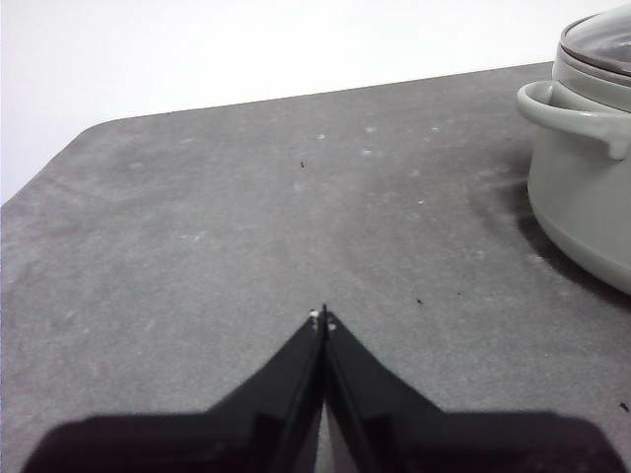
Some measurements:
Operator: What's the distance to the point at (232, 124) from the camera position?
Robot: 26.3 inches.
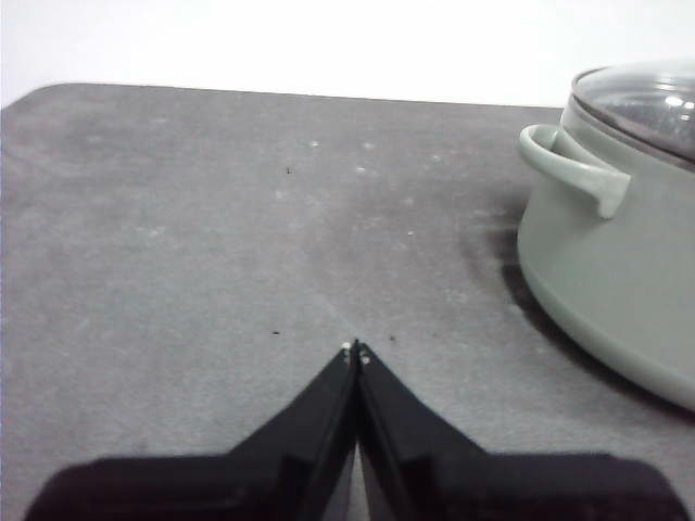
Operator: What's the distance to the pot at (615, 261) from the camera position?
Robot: 10.4 inches.
